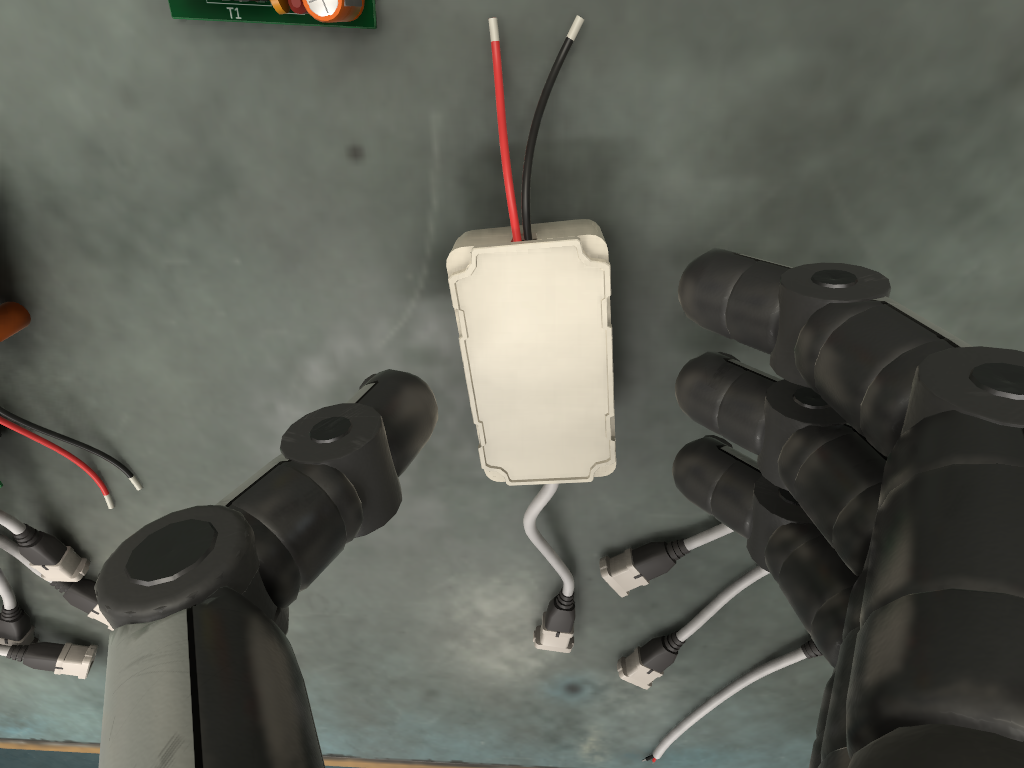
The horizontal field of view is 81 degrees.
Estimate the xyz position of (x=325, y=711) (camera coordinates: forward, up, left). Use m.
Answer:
(0.269, -0.147, 0.084)

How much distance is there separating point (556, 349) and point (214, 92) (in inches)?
3.82

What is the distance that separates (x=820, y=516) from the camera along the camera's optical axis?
0.096m

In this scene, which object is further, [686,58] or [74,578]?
[74,578]

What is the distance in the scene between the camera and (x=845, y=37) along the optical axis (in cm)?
12.3

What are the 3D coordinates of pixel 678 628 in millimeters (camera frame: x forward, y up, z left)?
(225, -92, -62)

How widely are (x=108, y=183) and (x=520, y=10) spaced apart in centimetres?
10.8

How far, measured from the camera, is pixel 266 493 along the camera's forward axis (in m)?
0.100

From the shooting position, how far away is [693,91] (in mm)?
130

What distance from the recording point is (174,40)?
0.428 feet

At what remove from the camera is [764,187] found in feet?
0.458

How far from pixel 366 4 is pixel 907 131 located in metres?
0.119

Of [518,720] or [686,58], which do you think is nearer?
[686,58]

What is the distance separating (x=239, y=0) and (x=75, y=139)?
0.201 feet

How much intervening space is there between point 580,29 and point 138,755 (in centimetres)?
14.0

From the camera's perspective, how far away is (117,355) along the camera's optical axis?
0.175 m

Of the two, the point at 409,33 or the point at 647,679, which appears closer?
the point at 409,33

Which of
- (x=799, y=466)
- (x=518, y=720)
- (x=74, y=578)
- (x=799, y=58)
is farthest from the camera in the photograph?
(x=518, y=720)

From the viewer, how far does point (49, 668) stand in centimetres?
24.2

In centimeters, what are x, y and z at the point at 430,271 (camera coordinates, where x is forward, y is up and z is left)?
(15.5, 2.9, 2.1)

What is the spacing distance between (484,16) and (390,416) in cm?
8.5

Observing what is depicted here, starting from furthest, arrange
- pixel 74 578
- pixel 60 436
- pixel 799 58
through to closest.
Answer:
pixel 74 578
pixel 60 436
pixel 799 58

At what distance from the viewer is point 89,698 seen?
27.5 centimetres
